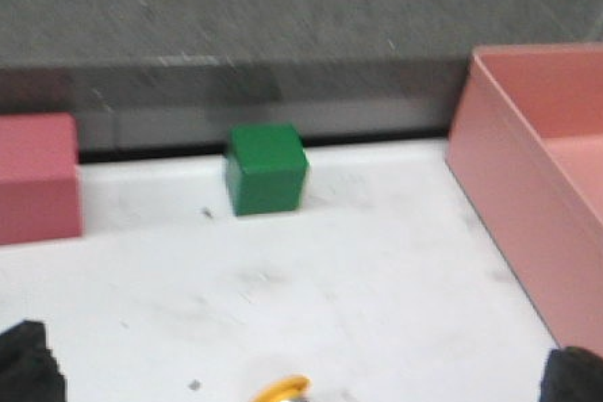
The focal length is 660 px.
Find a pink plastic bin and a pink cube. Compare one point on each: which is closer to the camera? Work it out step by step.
Pink plastic bin: pixel (598, 157), depth ≈ 59.3 cm
Pink cube: pixel (20, 171), depth ≈ 39.4 cm
Depths: 39.4 < 59.3
Closer: pink cube
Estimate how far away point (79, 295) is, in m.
0.415
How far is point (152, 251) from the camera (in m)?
0.447
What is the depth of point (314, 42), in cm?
48.1
